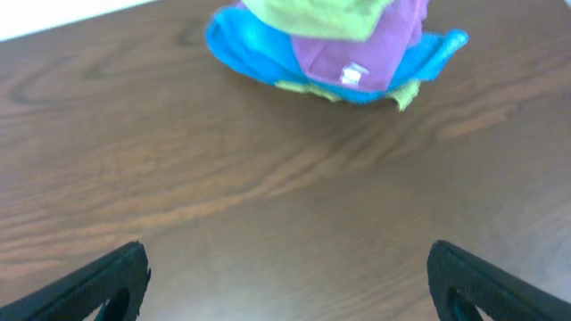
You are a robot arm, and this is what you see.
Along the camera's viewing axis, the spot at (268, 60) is 366 mm out.
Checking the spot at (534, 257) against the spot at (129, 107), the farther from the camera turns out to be the spot at (129, 107).
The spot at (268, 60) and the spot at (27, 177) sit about 342 mm from each other.
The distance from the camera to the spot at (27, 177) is 365 mm.
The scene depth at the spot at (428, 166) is 352 mm.
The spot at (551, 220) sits 328 mm from the camera.
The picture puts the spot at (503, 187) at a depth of 341 mm.
